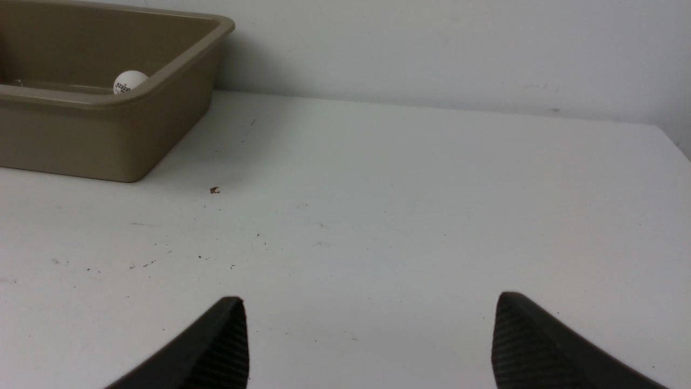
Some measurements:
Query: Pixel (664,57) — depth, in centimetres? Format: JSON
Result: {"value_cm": 52.8}
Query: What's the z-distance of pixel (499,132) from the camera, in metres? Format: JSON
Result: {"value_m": 0.523}
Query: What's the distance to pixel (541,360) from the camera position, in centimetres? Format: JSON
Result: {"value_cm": 9.3}
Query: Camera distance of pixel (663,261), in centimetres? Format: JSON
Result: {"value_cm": 36.4}
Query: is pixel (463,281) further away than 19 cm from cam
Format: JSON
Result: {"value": true}
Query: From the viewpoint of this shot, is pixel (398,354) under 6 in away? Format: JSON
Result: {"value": false}
